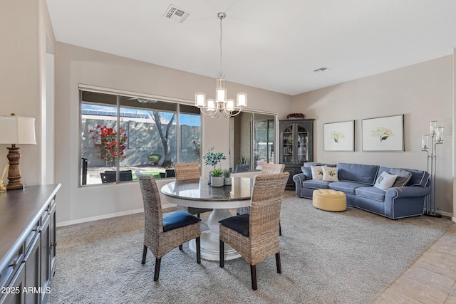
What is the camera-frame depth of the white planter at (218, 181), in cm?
265.4
